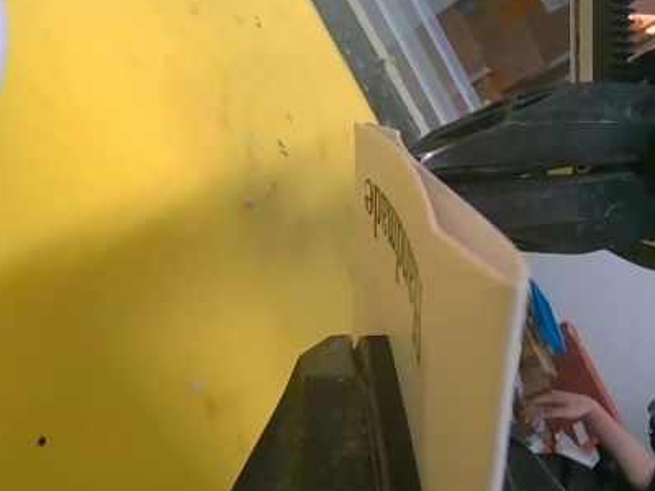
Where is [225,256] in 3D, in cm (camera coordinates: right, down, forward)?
(-2.8, 0.3, 18.0)

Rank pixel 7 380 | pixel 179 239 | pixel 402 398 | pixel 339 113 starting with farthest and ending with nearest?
pixel 339 113 > pixel 179 239 > pixel 7 380 > pixel 402 398

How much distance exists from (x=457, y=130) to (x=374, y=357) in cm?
5.0

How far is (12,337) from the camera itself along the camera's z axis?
0.109m

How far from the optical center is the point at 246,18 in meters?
0.283

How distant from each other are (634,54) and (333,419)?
0.132 metres

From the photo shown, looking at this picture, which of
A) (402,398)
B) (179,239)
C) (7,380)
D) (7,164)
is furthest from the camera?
(179,239)

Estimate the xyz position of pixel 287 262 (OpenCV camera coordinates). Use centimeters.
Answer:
(-1.3, 0.6, 20.9)

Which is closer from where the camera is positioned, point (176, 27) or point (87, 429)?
point (87, 429)

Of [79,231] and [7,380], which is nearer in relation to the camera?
[7,380]

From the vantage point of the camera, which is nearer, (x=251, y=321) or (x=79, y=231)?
(x=79, y=231)

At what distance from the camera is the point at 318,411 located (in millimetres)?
69

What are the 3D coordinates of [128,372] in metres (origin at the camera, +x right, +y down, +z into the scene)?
(-0.040, 0.026, 0.128)

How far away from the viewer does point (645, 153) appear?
13.1cm

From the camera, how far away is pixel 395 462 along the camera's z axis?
0.204 feet

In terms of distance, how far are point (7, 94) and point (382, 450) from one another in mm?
117

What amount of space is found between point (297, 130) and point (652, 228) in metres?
0.161

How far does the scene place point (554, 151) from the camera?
115 millimetres

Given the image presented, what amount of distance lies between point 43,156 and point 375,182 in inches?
3.29

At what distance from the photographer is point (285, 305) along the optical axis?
19.6 centimetres

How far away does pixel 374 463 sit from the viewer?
0.062 meters

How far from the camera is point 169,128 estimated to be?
0.189 metres

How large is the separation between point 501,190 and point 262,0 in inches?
9.35
